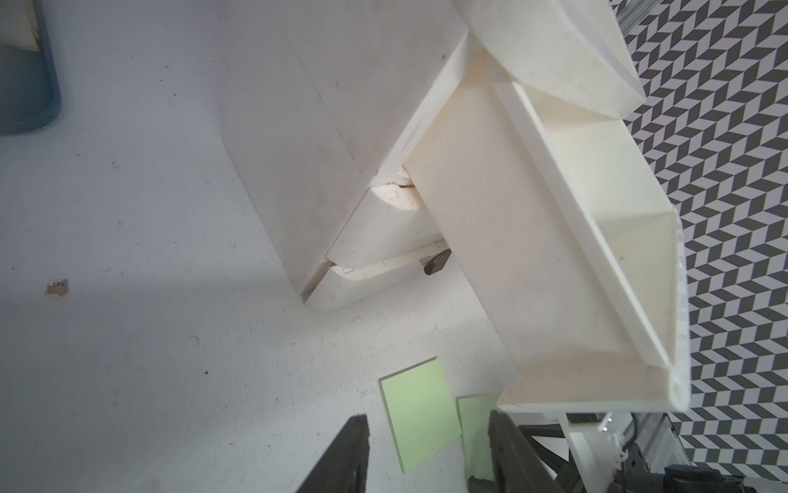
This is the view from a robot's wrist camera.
* **the light green sticky note @ x=417, y=396 lateral position vs fingertips:** Right: 0.1 centimeters.
* **gripper advance to level with the light green sticky note @ x=417, y=396:** 13.6 centimeters.
